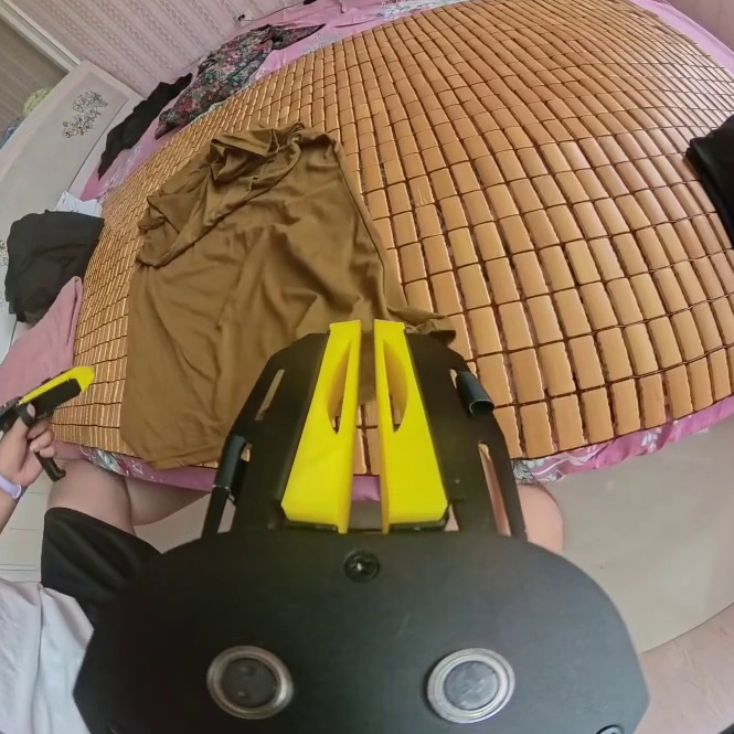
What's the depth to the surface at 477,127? 12.2 in
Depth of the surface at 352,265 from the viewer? 13.0 in
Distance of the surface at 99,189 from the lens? 40.4 in
